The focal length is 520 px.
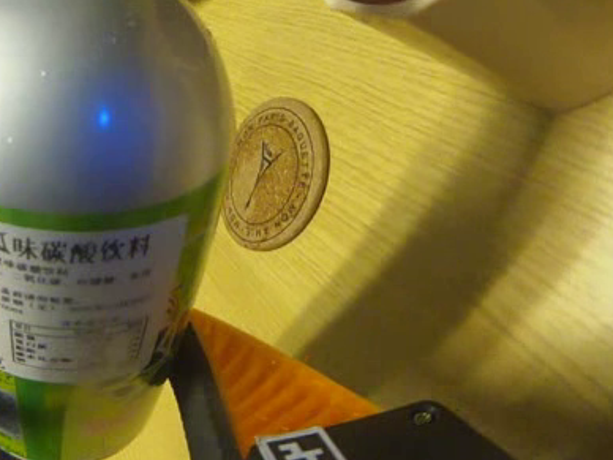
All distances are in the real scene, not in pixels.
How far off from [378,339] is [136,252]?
175 mm

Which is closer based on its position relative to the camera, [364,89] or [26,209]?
[26,209]

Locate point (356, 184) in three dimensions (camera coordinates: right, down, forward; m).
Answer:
(0.026, -0.025, 0.269)

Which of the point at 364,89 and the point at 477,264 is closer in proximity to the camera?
the point at 477,264

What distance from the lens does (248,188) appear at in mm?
324

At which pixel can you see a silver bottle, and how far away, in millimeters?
(68, 79), 62 millimeters

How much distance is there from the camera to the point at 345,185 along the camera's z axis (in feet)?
0.90

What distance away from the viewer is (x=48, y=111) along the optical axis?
0.06 m

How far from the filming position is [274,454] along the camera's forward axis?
0.278 feet

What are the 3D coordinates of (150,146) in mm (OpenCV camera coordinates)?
(-23, -14, 72)

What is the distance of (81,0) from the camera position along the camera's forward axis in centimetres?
6.3

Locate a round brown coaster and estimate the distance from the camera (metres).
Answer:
[275,174], 0.310 metres

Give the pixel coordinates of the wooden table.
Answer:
(542,285)

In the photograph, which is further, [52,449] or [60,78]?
[52,449]

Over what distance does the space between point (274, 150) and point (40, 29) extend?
257 millimetres

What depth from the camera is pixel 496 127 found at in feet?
0.69

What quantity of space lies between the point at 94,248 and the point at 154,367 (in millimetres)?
57

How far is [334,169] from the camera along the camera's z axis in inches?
11.03

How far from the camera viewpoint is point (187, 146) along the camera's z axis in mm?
78

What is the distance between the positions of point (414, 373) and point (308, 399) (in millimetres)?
119
